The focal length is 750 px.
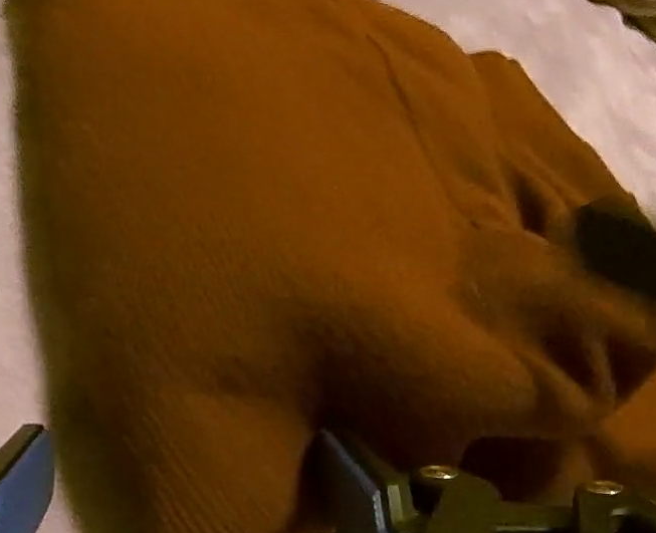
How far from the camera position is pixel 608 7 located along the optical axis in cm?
72.6

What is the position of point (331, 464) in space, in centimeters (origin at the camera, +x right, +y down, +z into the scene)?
(0.1, 3.7, 13.7)

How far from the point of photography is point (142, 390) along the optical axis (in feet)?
0.464

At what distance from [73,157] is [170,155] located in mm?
25

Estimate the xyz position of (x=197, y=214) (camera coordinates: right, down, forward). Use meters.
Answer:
(-0.028, -0.011, 0.162)

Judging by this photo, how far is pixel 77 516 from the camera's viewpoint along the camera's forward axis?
0.150 meters

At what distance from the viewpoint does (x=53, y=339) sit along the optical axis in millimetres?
177

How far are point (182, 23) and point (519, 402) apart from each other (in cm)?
14.2

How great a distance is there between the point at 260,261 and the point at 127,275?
0.028 m

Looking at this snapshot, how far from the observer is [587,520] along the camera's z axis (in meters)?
0.090

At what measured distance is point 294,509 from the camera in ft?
0.453

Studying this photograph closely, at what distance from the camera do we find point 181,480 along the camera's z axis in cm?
13.2

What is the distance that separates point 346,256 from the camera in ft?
0.556

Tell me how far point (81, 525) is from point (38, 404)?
32 millimetres

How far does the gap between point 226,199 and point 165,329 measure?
36 mm

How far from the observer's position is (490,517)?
0.096m

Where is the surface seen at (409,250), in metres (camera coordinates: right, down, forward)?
(0.020, -0.004, 0.188)

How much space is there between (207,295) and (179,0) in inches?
4.64
